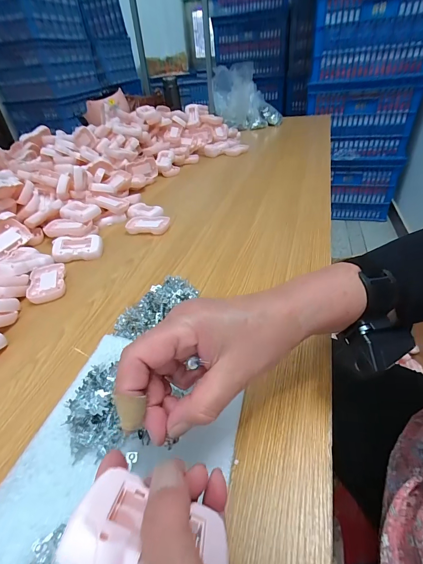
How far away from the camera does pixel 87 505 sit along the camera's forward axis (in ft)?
0.50

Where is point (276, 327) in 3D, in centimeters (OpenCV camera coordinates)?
(4.5, 3.1, 20.2)

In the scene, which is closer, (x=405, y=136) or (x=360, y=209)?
(x=405, y=136)

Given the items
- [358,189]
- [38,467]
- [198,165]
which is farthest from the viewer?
[358,189]

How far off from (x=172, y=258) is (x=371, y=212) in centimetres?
205.2

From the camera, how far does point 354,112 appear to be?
65.98 inches

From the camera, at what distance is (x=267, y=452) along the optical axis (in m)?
0.26

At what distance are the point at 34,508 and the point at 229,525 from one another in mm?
154

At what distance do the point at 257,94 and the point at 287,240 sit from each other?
3.099ft

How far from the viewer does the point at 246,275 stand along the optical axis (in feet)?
1.57

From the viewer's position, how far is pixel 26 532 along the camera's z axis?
0.729ft

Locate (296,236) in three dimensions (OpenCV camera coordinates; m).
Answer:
(0.162, -0.088, 0.564)

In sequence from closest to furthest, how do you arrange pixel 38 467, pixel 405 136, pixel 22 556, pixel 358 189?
pixel 22 556
pixel 38 467
pixel 405 136
pixel 358 189

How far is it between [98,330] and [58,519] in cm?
21.4

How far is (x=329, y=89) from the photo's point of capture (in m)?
1.55

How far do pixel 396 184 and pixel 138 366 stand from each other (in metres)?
2.33

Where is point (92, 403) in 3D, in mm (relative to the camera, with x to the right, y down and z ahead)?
(-113, 115, 280)

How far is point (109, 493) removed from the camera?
165mm

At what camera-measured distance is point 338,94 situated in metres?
1.55

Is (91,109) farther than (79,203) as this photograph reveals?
Yes

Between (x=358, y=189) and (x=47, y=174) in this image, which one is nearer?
(x=47, y=174)

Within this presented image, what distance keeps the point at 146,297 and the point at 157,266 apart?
103mm

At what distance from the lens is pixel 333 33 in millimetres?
1387
